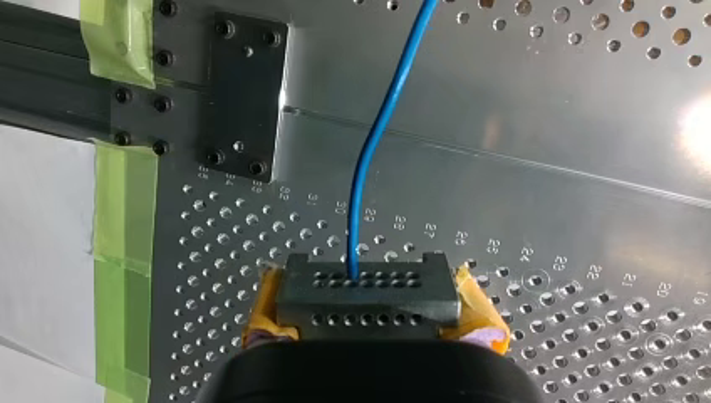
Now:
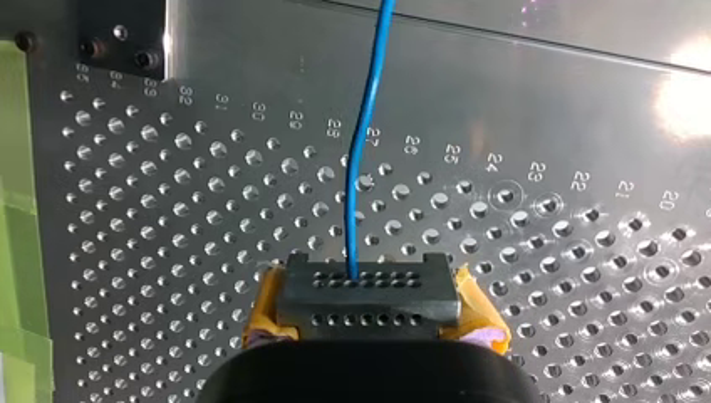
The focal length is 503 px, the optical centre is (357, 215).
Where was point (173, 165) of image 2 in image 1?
[269, 244]
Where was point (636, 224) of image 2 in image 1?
[638, 306]
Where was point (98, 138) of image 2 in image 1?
[209, 221]
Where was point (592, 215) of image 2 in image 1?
[603, 298]
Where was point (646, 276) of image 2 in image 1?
[647, 347]
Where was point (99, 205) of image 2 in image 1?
[204, 272]
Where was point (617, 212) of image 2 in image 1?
[624, 296]
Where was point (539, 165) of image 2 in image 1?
[561, 258]
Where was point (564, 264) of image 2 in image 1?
[581, 335]
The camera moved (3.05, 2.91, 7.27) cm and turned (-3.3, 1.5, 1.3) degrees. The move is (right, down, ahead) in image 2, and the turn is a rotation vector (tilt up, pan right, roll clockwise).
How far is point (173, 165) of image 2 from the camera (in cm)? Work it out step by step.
In image 1: (269, 244)
Lens distortion: small
With the camera's turn undone = (269, 244) rotated by (3.3, -1.5, -1.3) degrees = (256, 217)
Disparity in x = 256 − 173 = 83 px
Pixels from centre = 256 − 357 = -101 px
Depth = (focal length × move right − pixels from centre × move ahead) ÷ disparity = (503 × 3.05 − (-101) × 7.27) ÷ 83 = (1534.15 − (-734.27)) ÷ 83 = 2268.42 ÷ 83 = 27.3 cm
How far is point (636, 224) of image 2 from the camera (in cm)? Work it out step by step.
In image 1: (638, 306)
Lens distortion: small
With the camera's turn undone = (638, 306) rotated by (3.3, -1.5, -1.3) degrees = (620, 269)
Disparity in y = 269 − 224 = 45 px
Pixels from centre = 269 − 215 = 54 px
Depth = (focal length × move down − pixels from centre × move ahead) ÷ disparity = (503 × 2.91 − 54 × 7.27) ÷ 45 = (1463.73 − 392.58) ÷ 45 = 1071.15 ÷ 45 = 23.8 cm
